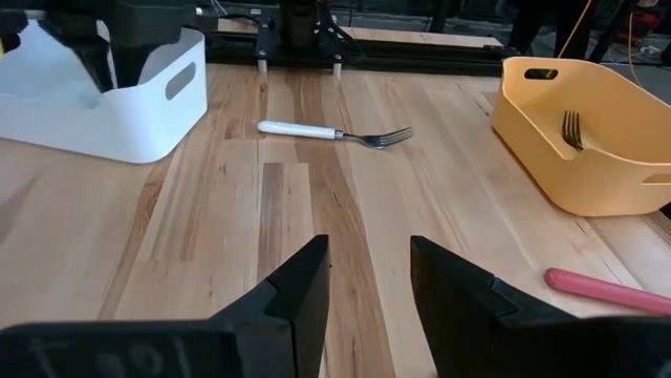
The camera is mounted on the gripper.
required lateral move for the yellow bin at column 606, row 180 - right
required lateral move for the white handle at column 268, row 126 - left
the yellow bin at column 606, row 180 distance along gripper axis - 17.8 cm
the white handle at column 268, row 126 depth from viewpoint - 37.5 cm
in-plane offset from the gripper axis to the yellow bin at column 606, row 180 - right: 21.5 cm, down: 3.9 cm
